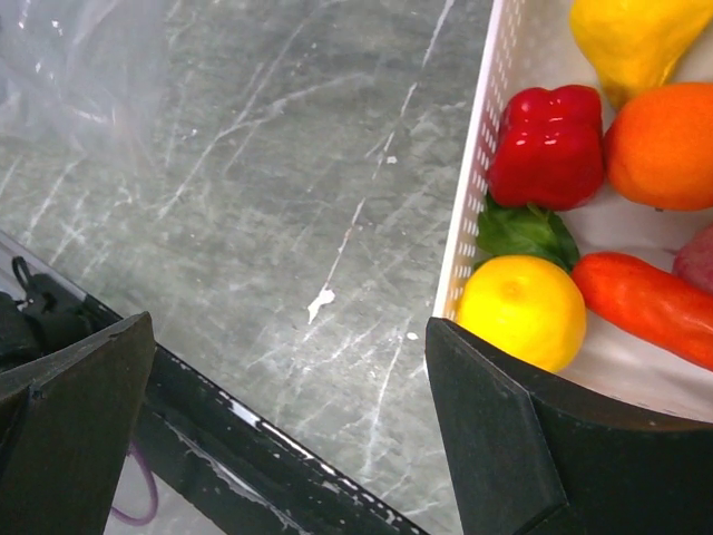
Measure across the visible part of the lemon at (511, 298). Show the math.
Actual size ≈ 7.1 cm
Edge pixels: (471, 278), (584, 335)
Size in the image = √((584 - 471)² + (335 - 278)²) = 127 px
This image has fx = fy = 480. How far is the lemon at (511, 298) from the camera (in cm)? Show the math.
Depth = focal length × actual size / size in the image = 480 × 7.1 / 127 = 26.8 cm
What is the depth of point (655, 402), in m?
0.307
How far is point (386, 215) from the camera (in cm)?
39.4
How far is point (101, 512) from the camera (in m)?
0.113
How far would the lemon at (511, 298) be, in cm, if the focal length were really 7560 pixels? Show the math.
Depth = focal length × actual size / size in the image = 7560 × 7.1 / 127 = 422.6 cm
